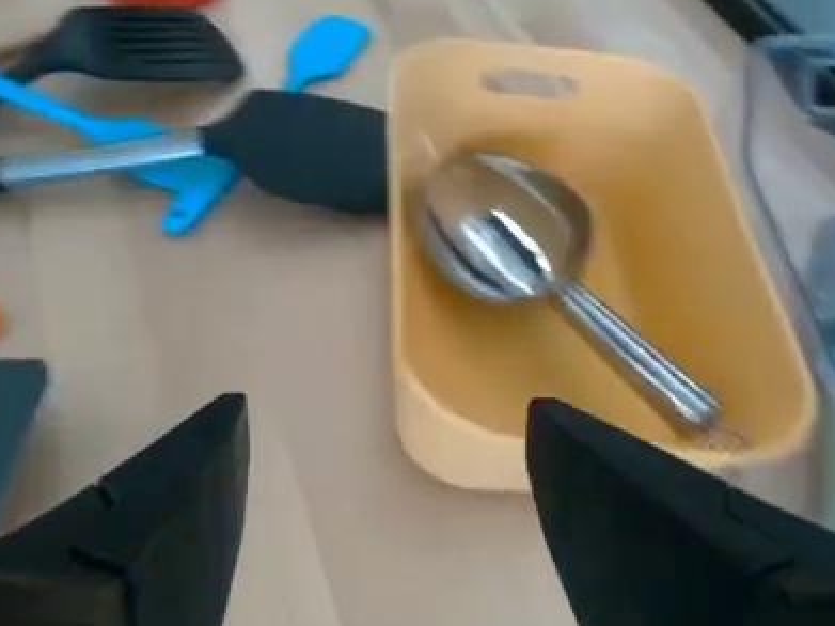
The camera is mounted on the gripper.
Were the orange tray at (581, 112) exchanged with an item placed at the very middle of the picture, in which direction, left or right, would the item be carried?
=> right
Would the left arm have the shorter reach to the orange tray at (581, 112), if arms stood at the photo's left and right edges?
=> no
